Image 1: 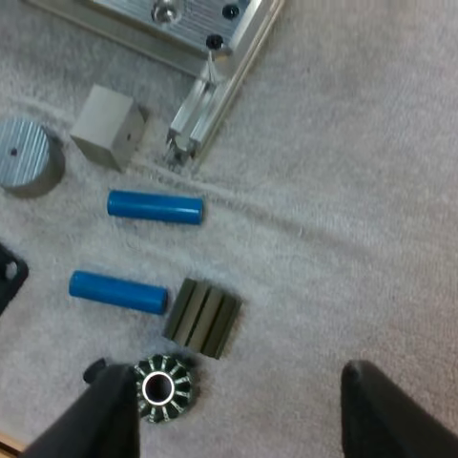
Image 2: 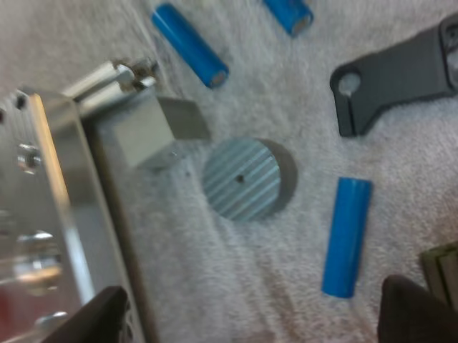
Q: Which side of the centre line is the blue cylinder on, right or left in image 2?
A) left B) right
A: B
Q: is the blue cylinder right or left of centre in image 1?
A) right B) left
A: B
